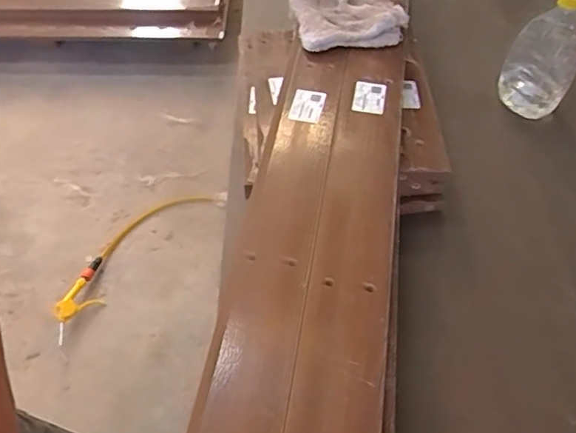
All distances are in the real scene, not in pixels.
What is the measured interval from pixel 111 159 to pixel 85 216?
8.22 inches

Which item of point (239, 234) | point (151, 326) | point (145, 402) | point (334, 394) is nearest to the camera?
point (334, 394)

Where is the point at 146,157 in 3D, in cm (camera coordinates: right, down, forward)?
(-42.3, -17.6, 166.2)

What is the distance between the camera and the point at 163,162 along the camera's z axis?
1.646 metres

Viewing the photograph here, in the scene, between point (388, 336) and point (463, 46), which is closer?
point (388, 336)

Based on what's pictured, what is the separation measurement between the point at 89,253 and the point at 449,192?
1008 millimetres

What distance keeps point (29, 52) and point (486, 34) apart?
1491mm

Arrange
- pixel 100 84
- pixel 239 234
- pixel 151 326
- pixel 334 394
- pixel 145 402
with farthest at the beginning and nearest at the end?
pixel 100 84 > pixel 151 326 > pixel 145 402 > pixel 239 234 > pixel 334 394

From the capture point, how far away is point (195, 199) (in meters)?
1.567

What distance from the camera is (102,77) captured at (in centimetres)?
183.4

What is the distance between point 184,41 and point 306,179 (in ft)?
4.608

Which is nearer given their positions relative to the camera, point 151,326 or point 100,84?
point 151,326

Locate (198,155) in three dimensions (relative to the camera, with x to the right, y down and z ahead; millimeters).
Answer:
(-266, -182, 1655)

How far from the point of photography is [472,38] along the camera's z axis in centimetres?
107.8

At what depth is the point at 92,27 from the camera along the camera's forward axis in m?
1.768

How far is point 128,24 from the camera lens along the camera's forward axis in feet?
6.021

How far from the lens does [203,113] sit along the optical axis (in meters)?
1.738

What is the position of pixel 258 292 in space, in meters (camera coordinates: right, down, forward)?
(-0.030, 0.078, 0.568)

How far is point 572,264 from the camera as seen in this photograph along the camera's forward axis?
666 millimetres

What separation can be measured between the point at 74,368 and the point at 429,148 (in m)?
0.928

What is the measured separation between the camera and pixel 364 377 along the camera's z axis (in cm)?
50.2

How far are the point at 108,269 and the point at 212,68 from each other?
0.804 m

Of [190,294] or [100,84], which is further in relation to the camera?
[100,84]
